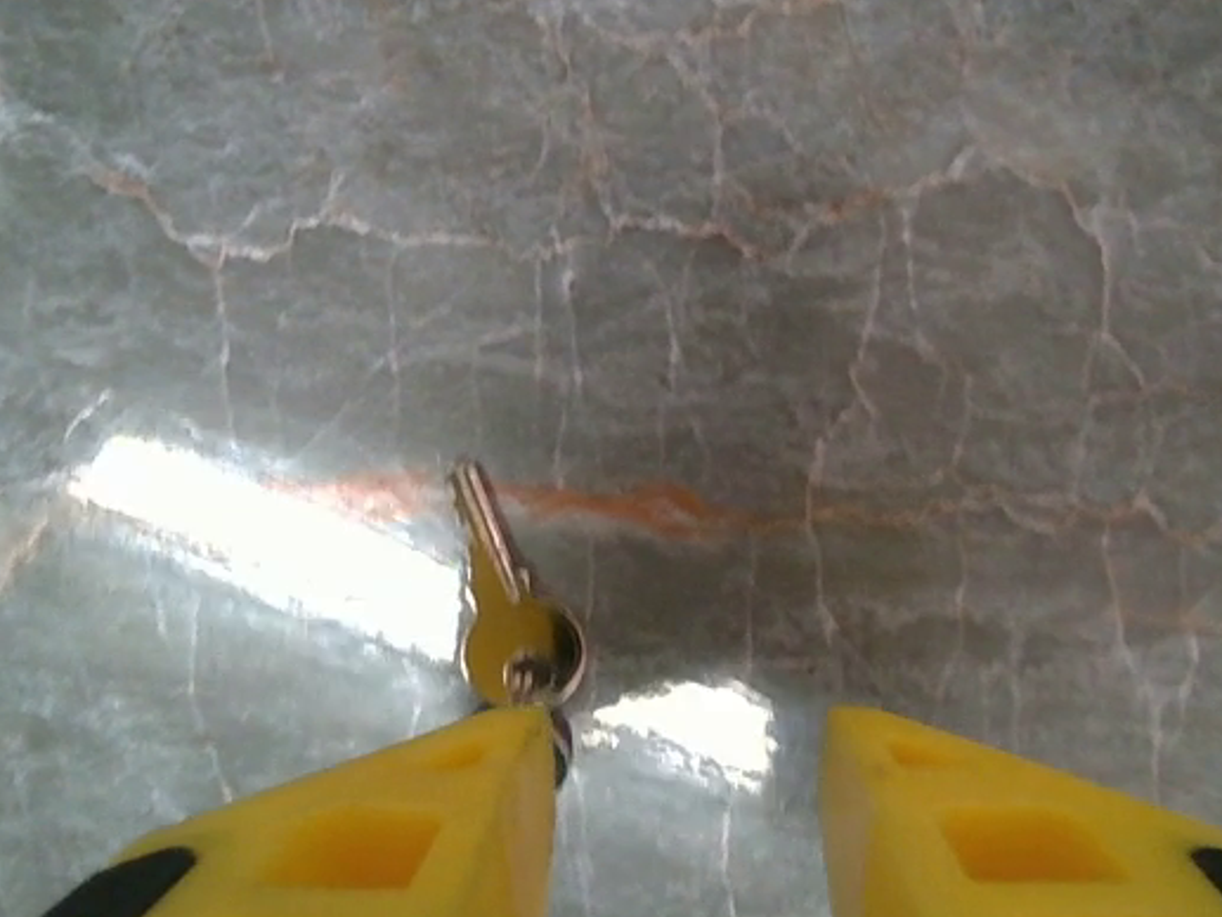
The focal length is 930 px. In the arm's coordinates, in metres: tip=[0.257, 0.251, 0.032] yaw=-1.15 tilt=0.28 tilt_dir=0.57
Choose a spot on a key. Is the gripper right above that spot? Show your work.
Key: at (499, 594)
Where the gripper would land: (695, 672)
Error right in the picture ≈ -0.022 m
Error up in the picture ≈ 0.010 m
Picture right, in the arm's axes = (cos(yaw), sin(yaw)) = (cos(-1.15), sin(-1.15)) = (0.408, -0.913)
Picture up, in the arm's axes = (-sin(yaw), cos(yaw)) = (0.913, 0.408)
Move = error right × picture right + error up × picture up = -0.022 × (0.408, -0.913) + 0.010 × (0.913, 0.408) = (0.000, 0.024) m
Goal = tip + move = (0.257, 0.251) + (0.000, 0.024) = (0.257, 0.275) m
Distance to move = √(0.000² + 0.024²) = 0.024 m
Lined up (within 0.02 m)? 0.024 ≥ 0.02, so no
